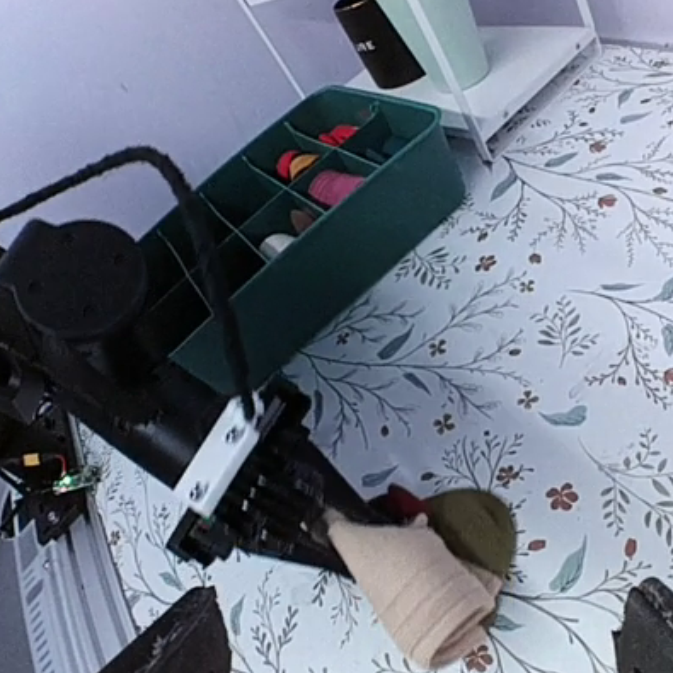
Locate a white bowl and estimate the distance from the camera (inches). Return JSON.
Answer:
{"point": null, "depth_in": null}
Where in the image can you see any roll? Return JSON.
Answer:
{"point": [414, 583]}
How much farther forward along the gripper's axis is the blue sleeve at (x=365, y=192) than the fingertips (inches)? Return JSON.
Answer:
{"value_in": null}
